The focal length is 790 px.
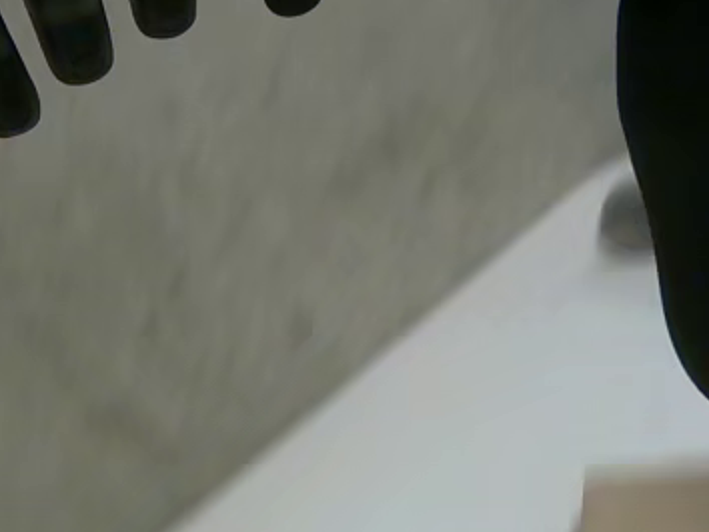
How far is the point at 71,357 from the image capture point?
0.597 metres

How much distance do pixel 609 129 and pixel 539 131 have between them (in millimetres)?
117

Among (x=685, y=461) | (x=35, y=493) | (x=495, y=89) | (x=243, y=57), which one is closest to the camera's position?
(x=685, y=461)

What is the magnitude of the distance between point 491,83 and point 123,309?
465mm

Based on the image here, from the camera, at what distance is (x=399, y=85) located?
0.791 m

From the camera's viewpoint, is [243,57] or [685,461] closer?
[685,461]

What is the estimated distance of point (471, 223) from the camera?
825mm

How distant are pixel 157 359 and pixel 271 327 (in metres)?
0.107

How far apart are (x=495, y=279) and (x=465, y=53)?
246 millimetres

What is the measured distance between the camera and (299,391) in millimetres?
701

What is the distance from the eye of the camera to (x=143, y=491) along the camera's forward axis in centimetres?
61.7

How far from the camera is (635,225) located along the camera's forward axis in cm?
60.6

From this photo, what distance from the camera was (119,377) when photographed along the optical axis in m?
0.616

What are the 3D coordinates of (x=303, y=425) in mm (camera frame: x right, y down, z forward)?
(-46, 142, 691)

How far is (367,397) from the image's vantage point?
0.671 meters

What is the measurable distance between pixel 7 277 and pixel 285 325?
0.780 ft

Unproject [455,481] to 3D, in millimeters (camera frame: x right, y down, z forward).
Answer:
(60, 129, 466)

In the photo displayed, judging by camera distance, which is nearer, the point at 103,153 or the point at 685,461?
the point at 685,461

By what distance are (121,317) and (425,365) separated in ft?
0.837

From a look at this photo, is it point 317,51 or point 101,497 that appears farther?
point 317,51

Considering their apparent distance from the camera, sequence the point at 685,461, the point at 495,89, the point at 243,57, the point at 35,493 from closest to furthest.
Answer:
the point at 685,461
the point at 35,493
the point at 243,57
the point at 495,89

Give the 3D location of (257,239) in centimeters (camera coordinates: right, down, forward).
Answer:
(-8.6, -2.3, 69.3)

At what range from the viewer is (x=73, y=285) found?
60.4cm
